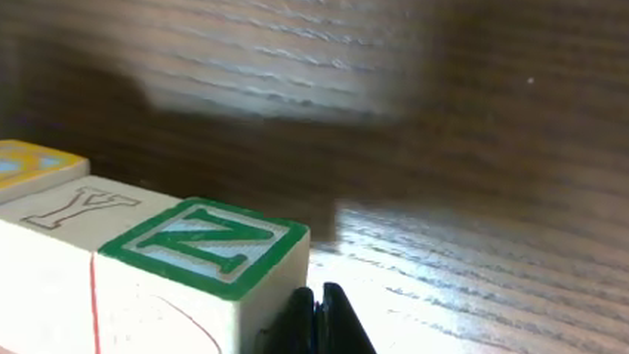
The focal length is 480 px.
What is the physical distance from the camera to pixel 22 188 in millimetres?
100

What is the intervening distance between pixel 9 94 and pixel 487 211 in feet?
0.432

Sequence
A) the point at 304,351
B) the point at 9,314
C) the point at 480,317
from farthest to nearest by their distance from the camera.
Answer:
the point at 480,317
the point at 9,314
the point at 304,351

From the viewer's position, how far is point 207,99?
0.392ft

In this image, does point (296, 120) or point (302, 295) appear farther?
point (296, 120)

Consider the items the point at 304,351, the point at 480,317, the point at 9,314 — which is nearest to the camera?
the point at 304,351

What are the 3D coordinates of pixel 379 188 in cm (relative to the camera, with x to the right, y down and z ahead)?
(1.5, 0.3, 11.5)

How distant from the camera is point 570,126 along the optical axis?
10.2 centimetres

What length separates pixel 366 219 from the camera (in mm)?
118

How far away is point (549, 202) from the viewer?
0.107 metres

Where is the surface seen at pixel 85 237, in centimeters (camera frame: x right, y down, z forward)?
(-4.2, 1.1, 8.7)

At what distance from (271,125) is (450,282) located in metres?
0.057

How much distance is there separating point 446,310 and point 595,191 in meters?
0.043

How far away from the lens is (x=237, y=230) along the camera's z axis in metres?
0.095

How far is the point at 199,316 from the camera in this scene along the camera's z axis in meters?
0.077

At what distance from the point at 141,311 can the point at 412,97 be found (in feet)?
0.231

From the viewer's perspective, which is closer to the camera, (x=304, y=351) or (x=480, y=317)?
(x=304, y=351)

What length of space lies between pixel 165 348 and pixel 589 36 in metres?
0.101

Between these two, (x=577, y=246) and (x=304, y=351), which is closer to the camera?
(x=304, y=351)

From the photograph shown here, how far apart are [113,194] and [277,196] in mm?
39

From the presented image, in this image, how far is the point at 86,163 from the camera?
0.378 feet

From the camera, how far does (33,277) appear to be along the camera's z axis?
90 millimetres

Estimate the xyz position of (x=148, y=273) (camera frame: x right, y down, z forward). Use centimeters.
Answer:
(-2.7, 1.6, 7.9)
